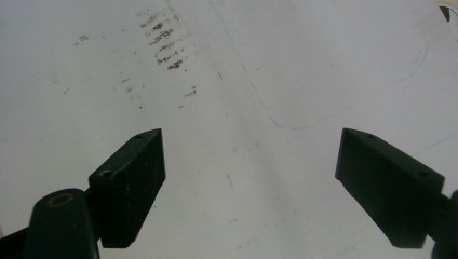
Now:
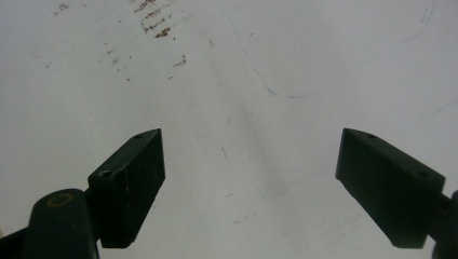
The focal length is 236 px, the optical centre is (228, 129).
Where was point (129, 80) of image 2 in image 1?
[141, 108]
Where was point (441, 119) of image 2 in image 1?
[435, 153]
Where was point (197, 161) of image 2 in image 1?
[203, 187]
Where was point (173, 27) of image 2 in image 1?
[185, 60]
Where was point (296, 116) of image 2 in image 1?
[299, 146]
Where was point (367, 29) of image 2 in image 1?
[366, 68]
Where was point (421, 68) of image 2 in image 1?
[417, 105]
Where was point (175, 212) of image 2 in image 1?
[180, 235]
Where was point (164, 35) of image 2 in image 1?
[176, 66]
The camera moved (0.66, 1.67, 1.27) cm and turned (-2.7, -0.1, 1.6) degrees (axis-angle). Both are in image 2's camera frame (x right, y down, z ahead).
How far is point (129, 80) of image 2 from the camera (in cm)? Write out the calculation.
In image 1: (141, 108)
Lens distortion: small
Corrected for the turn = (141, 108) rotated by (2.7, 0.1, -1.6) degrees = (140, 99)
Parallax in y = 99 - 80 = 19 px
Pixels from centre = 99 - 129 = -30 px
Depth = (focal length × move down - pixels from centre × move ahead) / parallax = (236 × 1.67 - (-30) × 1.27) / 19 = (394.12 - (-38.1)) / 19 = 432.22 / 19 = 22.7 cm
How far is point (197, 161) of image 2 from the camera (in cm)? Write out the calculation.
In image 1: (203, 187)
Lens distortion: small
Corrected for the turn = (203, 187) rotated by (2.7, 0.1, -1.6) degrees = (205, 176)
Parallax in y = 176 - 161 = 15 px
Pixels from centre = 176 - 129 = 47 px
Depth = (focal length × move down - pixels from centre × move ahead) / parallax = (236 × 1.67 - 47 × 1.27) / 15 = (394.12 - 59.69) / 15 = 334.43 / 15 = 22.3 cm
